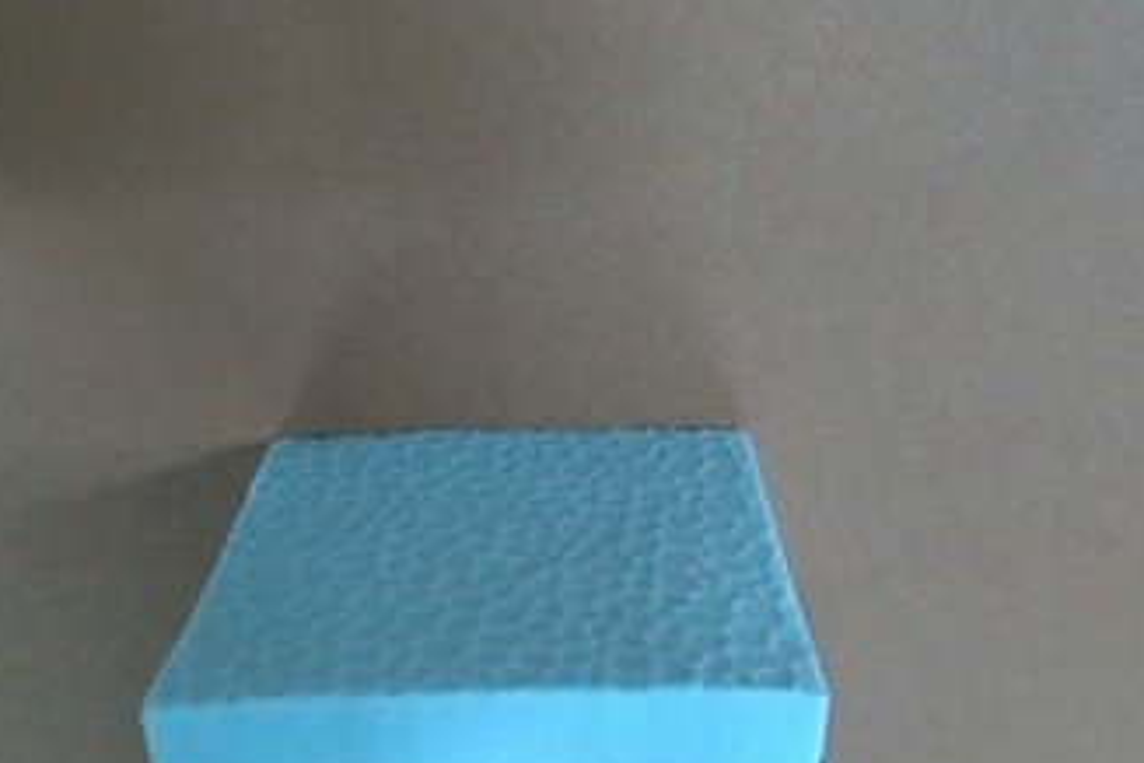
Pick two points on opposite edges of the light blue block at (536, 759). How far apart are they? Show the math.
Real size ≈ 5.6 cm
Endpoints: (155, 759), (820, 759)
Apparent size = 820 - 155 = 665 px
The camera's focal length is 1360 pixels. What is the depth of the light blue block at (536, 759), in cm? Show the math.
Distance from the camera = focal length · real size / apparent size = 1360 · 5.6 / 665 = 11.5 cm
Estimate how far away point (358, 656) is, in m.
0.118
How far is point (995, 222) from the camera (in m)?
0.166
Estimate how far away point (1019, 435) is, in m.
0.173
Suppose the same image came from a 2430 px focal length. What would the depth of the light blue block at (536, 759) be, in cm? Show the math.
Distance from the camera = focal length · real size / apparent size = 2430 · 5.6 / 665 = 20.5 cm
